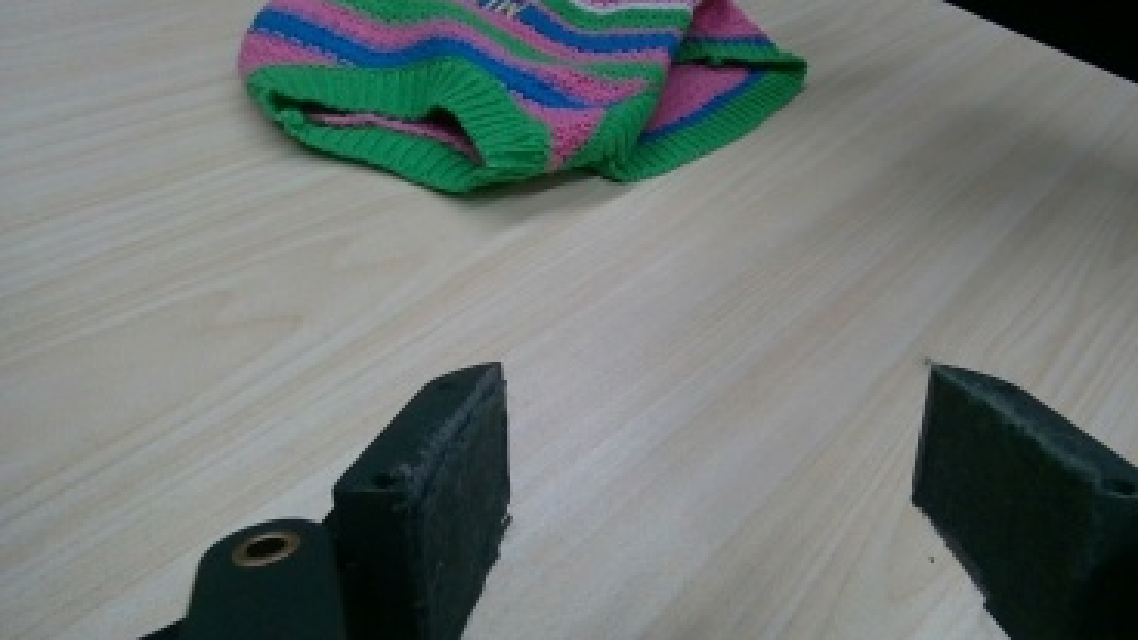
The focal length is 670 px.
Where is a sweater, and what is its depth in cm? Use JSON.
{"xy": [511, 78], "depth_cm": 24.8}
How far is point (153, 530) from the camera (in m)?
0.15
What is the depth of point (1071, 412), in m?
0.21
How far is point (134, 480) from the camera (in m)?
0.15
